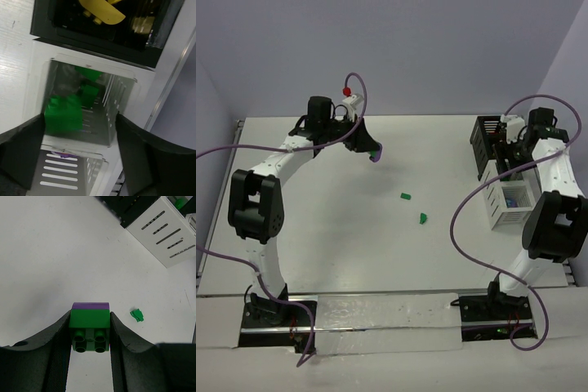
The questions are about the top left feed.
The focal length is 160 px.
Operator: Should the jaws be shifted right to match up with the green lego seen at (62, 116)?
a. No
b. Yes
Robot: a
